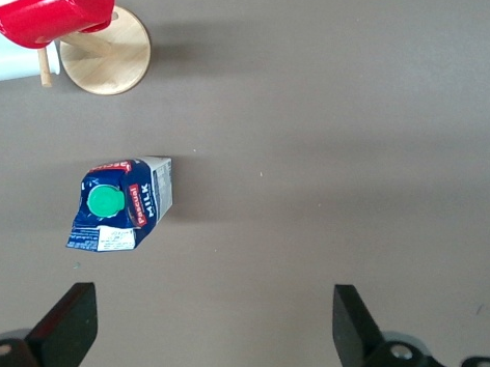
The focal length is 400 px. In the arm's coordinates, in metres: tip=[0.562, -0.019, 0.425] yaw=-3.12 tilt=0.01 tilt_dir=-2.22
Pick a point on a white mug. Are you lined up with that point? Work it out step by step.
White mug: pixel (8, 54)
Where the gripper would land: (231, 176)
Gap right in the image ≈ -0.224 m
Gap up in the image ≈ 0.154 m
Image right, in the arm's axes = (cos(yaw), sin(yaw)) = (cos(-3.12), sin(-3.12)) = (-1.000, -0.022)
Image up, in the arm's axes = (-sin(yaw), cos(yaw)) = (0.022, -1.000)
Move = gap right · image right + gap up · image up = -0.224 · (-1.000, -0.022) + 0.154 · (0.022, -1.000) = (0.227, -0.149) m
Target = tip + move = (0.562, -0.019) + (0.227, -0.149) = (0.789, -0.168) m
Distance to move = √(0.227² + (-0.149)²) = 0.272 m
Lined up (within 0.02 m)? 0.272 ≥ 0.02, so no
